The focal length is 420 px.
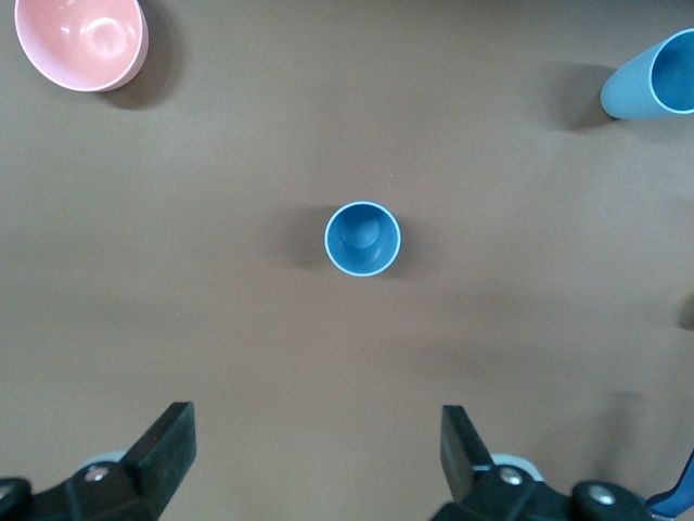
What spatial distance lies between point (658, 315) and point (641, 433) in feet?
0.578

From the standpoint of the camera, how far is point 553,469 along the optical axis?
0.605m

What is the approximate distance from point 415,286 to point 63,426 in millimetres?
540

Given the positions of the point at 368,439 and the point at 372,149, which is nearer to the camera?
the point at 372,149

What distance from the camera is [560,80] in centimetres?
50.6

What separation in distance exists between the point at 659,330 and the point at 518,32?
433 mm

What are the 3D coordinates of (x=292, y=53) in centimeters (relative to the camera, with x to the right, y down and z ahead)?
(-6.9, -25.0, 50.2)

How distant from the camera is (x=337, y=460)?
60.4cm

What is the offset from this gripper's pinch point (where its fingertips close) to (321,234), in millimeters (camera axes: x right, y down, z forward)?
(-26, -95, 379)

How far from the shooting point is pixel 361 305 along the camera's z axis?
56.0 centimetres

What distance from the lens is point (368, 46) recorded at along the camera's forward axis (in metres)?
0.500

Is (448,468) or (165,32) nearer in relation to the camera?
(448,468)

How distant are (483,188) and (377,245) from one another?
0.500 feet

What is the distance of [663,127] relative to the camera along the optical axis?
1.691 ft

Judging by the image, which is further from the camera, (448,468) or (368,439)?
(368,439)

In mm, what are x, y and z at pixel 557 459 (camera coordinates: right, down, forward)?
(301, 286, 602)

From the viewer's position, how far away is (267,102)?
51.2cm

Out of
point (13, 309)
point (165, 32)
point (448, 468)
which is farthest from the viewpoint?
point (13, 309)

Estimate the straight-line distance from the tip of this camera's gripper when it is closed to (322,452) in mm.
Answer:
488

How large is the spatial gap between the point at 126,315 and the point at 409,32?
51.4cm

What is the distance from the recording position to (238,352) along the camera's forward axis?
0.574 meters

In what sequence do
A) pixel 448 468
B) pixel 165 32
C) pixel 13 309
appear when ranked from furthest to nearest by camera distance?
1. pixel 13 309
2. pixel 165 32
3. pixel 448 468

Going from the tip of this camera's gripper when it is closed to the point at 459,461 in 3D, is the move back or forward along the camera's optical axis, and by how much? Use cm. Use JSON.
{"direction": "back", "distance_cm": 4.1}

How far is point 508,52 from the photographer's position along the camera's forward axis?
1.641ft

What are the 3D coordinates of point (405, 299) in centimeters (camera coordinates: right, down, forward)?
(7.3, 4.9, 55.8)

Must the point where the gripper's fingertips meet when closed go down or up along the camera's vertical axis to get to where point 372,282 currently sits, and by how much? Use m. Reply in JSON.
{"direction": "up", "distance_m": 0.033}

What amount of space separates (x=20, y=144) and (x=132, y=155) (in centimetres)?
14.2
